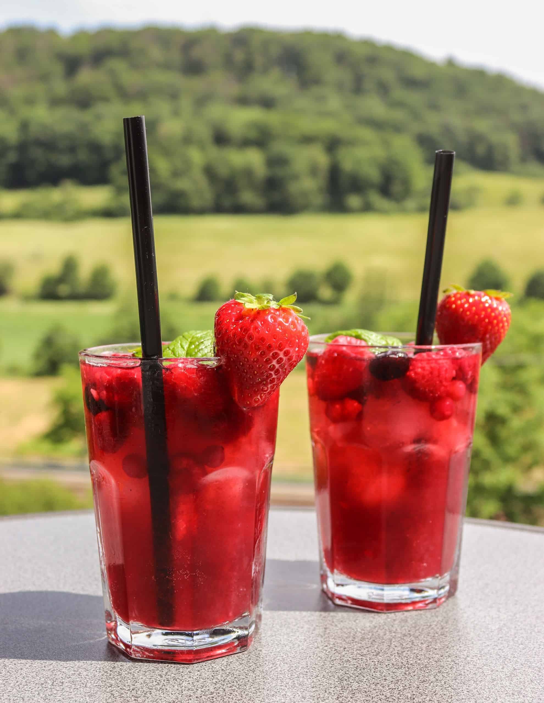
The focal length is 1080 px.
### Grasp planning: width of the black drinking straw at (150, 358)?
It's about 0.8 centimetres across.

### Grasp planning: width of the tall drinking glass at (192, 508)?
It's about 7.8 centimetres across.

### Grasp planning: width of the fruit garnish at (258, 344)?
It's about 3.8 centimetres across.

### Need to know how long the black drinking straw at (150, 358) is before moving on.
Roughly 22.2 centimetres.

### What length does the glass base at (180, 641) have?
Probably 6.4 centimetres.

### Depth reading at the glass rim at (400, 336)?
I'd estimate 60.3 centimetres.

